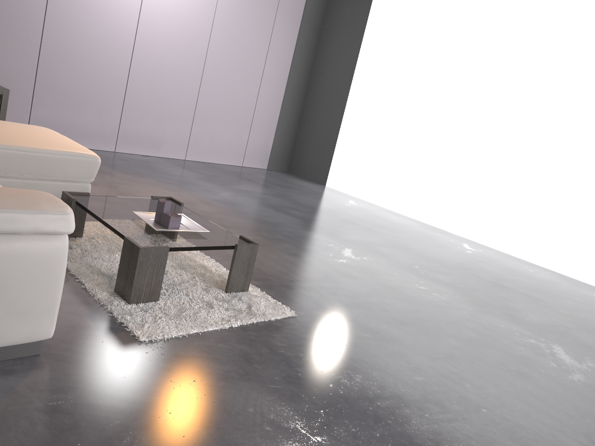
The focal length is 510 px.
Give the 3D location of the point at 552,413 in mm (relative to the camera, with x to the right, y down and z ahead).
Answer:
(1128, 953, 2273)

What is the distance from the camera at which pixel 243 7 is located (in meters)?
6.88

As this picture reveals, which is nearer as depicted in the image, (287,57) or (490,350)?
(490,350)

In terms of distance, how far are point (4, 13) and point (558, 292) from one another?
5.83m

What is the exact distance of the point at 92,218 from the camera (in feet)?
11.3

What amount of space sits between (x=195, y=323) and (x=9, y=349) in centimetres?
75

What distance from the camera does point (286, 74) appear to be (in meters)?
7.74

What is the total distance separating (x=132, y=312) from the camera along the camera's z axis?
224 cm

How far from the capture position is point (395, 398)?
2070mm

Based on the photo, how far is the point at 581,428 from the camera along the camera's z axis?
2200 mm

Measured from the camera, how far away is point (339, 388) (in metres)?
2.05

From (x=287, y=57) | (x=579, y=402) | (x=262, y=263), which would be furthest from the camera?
(x=287, y=57)

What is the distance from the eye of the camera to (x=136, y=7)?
19.4 ft

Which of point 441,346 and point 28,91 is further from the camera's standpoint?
point 28,91

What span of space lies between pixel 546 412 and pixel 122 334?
1.85 meters

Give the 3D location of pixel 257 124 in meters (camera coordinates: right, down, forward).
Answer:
(-0.59, -1.08, 7.63)

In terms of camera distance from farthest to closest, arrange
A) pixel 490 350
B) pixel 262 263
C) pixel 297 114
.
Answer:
1. pixel 297 114
2. pixel 262 263
3. pixel 490 350

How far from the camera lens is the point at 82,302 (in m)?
2.23

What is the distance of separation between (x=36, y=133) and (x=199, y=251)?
1.55 meters

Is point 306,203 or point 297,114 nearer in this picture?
point 306,203

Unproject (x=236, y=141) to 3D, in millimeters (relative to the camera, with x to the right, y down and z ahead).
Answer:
(-887, -813, 7446)

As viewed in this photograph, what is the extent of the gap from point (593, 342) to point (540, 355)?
0.76 metres

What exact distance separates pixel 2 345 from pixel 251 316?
43.6 inches
